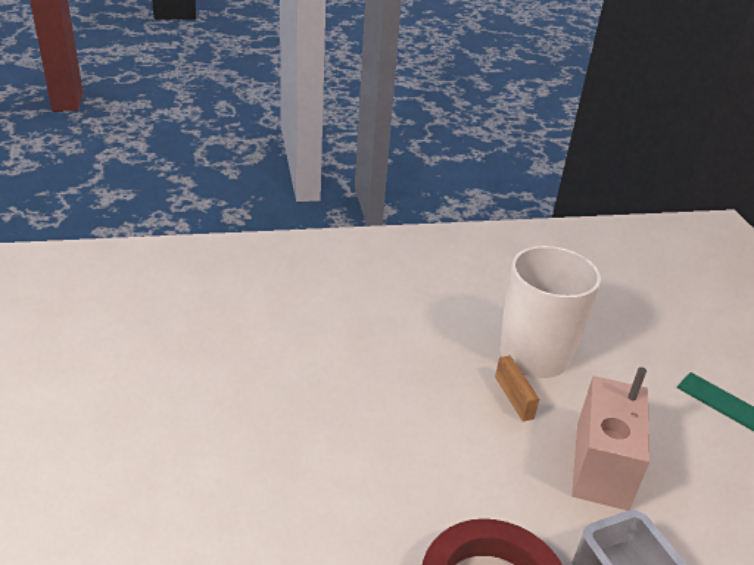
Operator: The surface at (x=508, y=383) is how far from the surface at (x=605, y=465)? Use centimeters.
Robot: 13.9
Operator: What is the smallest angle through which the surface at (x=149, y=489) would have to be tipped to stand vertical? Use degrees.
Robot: 90
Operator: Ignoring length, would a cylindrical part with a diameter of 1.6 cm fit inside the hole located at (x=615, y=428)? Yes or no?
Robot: Yes
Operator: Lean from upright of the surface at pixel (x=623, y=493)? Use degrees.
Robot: 0
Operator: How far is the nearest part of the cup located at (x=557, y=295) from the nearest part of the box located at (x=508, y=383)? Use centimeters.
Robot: 1.1
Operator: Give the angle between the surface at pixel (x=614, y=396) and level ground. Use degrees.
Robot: 0
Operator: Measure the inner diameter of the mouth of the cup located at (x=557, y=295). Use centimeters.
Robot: 7.8
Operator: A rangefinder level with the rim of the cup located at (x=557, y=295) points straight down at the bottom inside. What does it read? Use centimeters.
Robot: 10.5
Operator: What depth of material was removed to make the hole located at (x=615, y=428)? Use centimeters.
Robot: 1.5
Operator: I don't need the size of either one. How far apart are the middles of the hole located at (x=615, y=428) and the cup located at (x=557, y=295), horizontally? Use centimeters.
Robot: 16.4
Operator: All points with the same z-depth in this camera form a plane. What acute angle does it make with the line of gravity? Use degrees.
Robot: 37
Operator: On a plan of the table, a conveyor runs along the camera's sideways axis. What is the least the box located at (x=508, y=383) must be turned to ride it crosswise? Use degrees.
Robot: 21
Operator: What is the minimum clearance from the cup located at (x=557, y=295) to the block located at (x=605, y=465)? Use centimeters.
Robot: 5.9
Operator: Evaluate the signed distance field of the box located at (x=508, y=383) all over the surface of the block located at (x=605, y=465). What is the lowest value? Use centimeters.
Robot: 4.0
